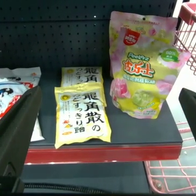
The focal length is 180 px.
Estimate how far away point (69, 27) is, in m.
0.484
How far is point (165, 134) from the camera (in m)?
0.415
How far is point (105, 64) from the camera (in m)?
0.565
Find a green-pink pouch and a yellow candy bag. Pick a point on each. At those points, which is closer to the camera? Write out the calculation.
Green-pink pouch: pixel (142, 64), depth ≈ 37.3 cm
Yellow candy bag: pixel (81, 117), depth ≈ 41.6 cm
Depths: 37.3 < 41.6
Answer: green-pink pouch
